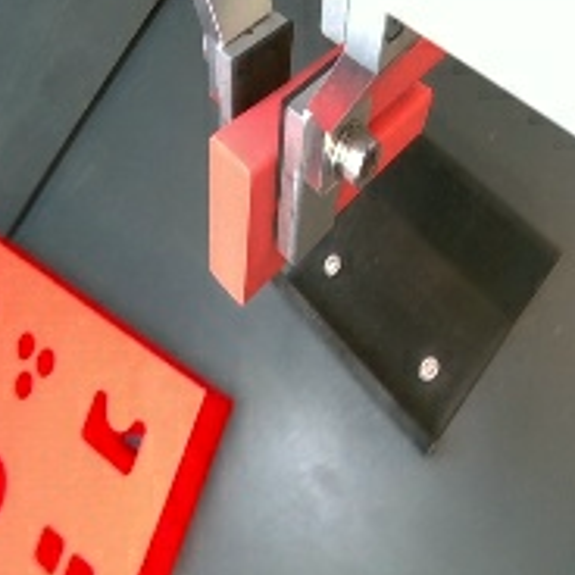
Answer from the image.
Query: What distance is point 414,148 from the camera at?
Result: 11.6 inches
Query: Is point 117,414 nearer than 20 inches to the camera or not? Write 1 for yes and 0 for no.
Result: 1
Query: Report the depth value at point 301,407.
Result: 12.5 inches
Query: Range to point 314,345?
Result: 12.7 inches
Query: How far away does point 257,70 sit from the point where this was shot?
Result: 5.2 inches
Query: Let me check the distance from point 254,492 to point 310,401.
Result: 2.3 inches
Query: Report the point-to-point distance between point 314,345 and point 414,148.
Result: 4.3 inches
